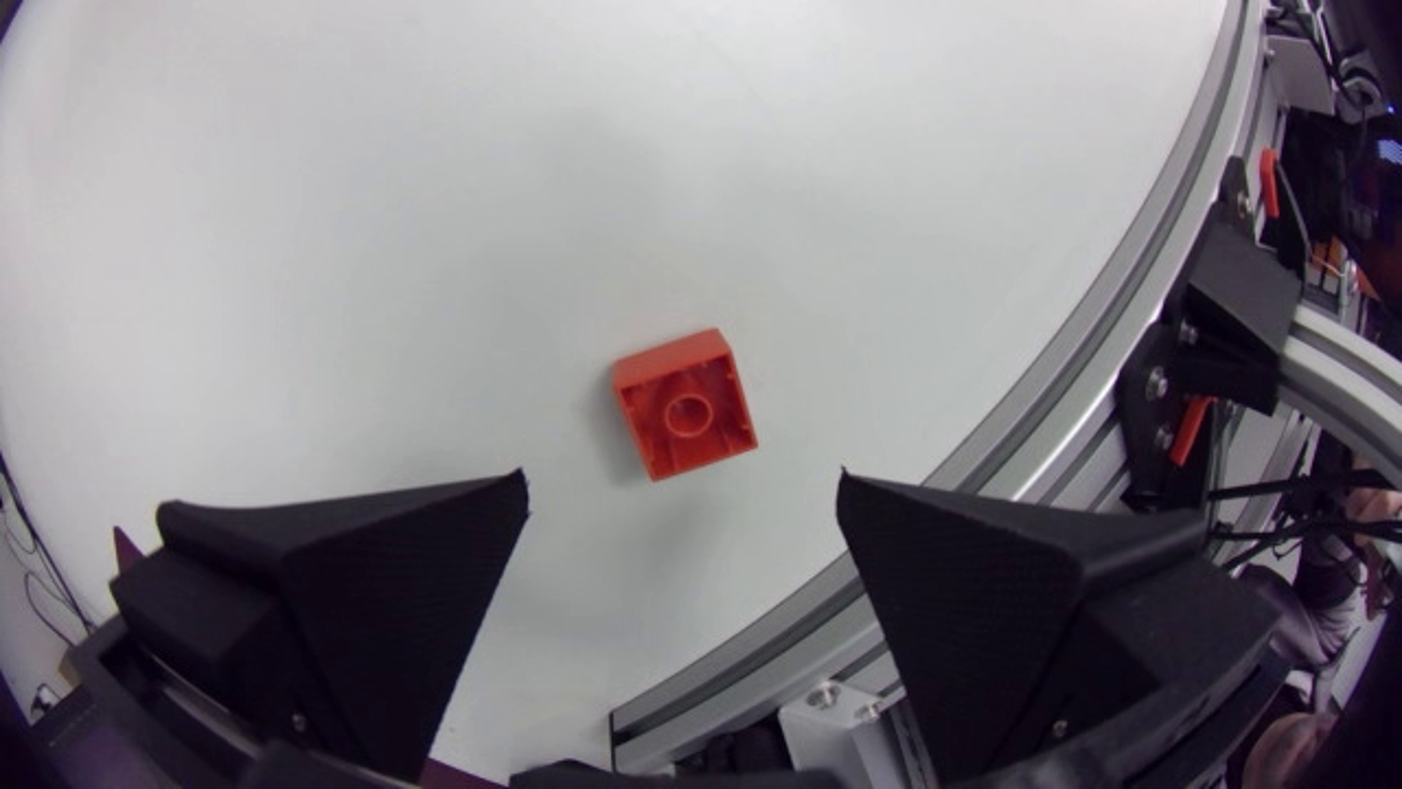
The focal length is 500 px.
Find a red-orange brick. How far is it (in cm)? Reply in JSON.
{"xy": [686, 406], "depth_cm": 13.9}
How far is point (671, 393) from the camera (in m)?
0.13
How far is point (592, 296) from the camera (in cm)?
14.1
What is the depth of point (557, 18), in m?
0.11
